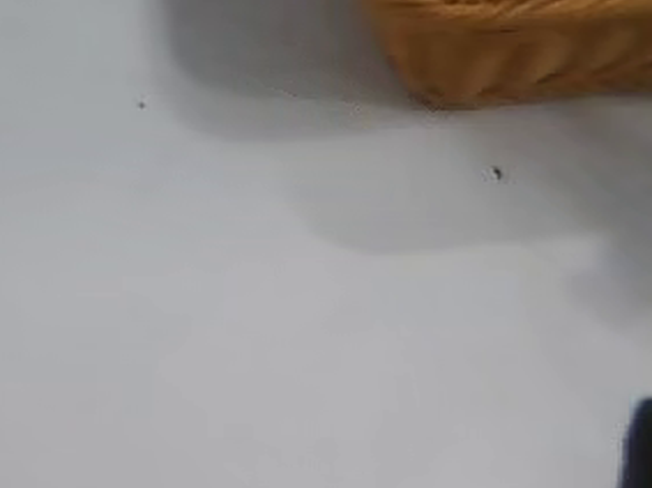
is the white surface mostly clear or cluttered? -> mostly clear
From the spot at <339, 376>, how far is the basket @ <570, 33>, in cm? Answer in a sentence. -> They're about 13.3 centimetres apart.
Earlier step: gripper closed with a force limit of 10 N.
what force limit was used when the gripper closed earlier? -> The force limit was 10 N.
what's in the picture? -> A mostly bare white surface with a few small dark specks, soft shadows, the corner of a brown woven basket at the top right and a dark object at the lower right edge.
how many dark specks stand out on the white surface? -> Two dark specks stand out on the white surface.
